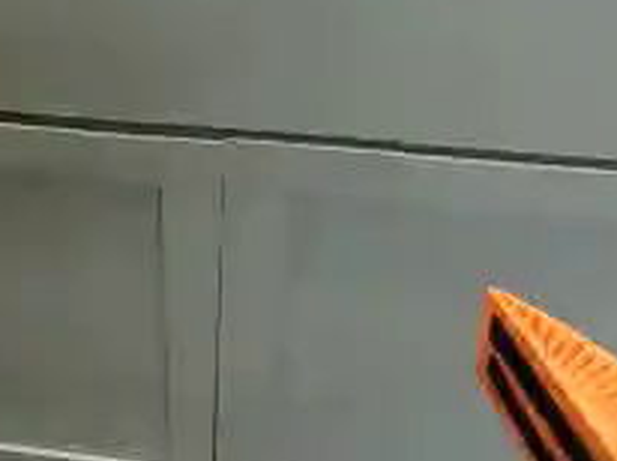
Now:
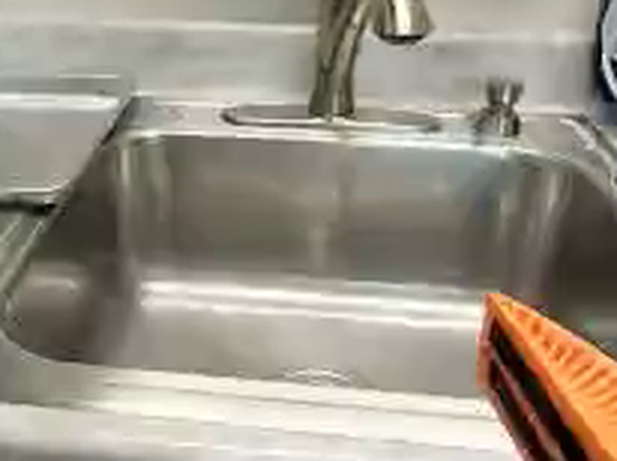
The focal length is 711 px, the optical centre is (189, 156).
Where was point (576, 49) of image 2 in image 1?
out of view
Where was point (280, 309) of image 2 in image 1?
out of view
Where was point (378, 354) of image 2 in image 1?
out of view
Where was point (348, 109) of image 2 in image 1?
out of view
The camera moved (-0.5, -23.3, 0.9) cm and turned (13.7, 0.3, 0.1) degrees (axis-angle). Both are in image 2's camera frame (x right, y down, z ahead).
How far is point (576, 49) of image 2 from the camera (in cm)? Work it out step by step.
In image 1: out of view, so can't triangulate
Depth ~ 80.3 cm
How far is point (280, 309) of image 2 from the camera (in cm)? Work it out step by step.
In image 1: out of view, so can't triangulate
Depth ~ 77.8 cm
